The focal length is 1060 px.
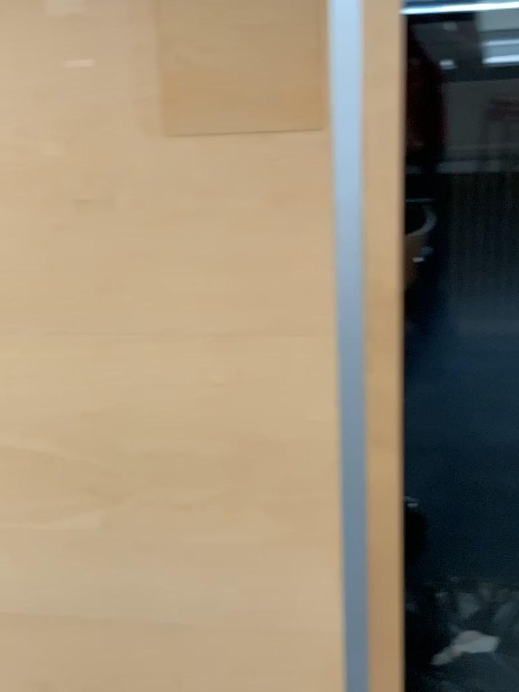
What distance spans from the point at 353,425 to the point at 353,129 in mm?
433

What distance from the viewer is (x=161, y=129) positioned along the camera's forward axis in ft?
4.66

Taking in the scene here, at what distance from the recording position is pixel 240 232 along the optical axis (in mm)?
1459

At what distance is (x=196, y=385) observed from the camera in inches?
60.9

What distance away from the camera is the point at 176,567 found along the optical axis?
166 centimetres

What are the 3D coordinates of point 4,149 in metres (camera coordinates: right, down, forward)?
(-0.36, -0.27, 1.45)

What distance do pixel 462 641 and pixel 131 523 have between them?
1250 millimetres

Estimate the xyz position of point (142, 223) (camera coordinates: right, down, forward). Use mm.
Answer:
(-164, -172, 1471)

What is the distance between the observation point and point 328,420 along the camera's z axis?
1.53 m

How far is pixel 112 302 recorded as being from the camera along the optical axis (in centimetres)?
152

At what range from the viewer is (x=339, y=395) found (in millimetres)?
1515

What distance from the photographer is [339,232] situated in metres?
1.44

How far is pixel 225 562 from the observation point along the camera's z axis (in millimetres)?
1646

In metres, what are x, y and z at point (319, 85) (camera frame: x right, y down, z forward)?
(0.08, -0.34, 1.37)
